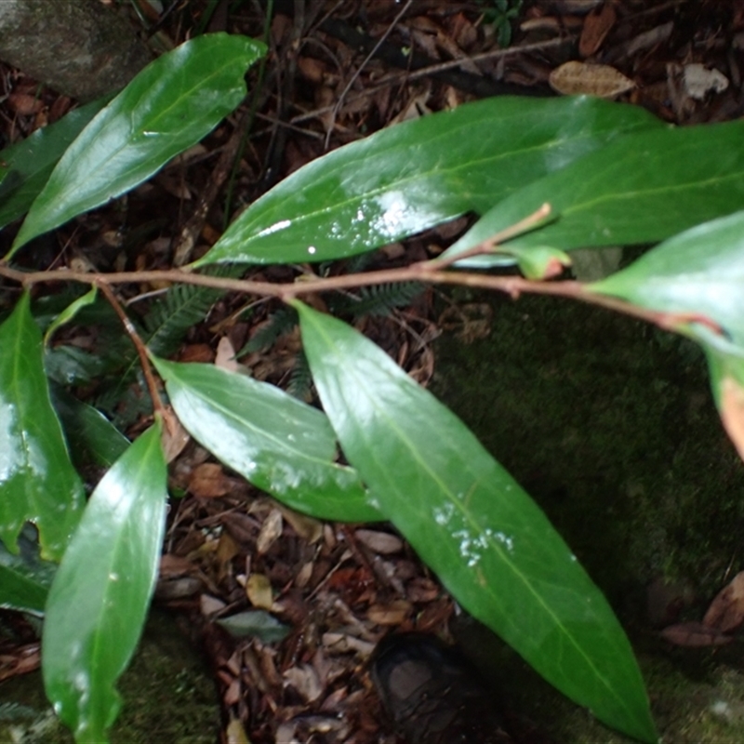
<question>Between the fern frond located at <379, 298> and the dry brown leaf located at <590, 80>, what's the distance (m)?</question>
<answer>Approximately 0.221 m.</answer>
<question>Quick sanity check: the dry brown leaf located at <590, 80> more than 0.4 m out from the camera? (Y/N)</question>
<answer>Y.</answer>
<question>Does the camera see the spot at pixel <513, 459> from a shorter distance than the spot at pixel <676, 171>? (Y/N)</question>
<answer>N.</answer>
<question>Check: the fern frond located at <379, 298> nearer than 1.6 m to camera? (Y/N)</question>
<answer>Y.</answer>
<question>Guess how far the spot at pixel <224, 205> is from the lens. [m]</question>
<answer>Approximately 0.790 m.</answer>
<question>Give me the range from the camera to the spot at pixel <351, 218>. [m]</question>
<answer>Approximately 0.508 m.</answer>
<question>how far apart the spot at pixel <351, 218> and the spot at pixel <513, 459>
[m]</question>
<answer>Approximately 0.310 m.</answer>
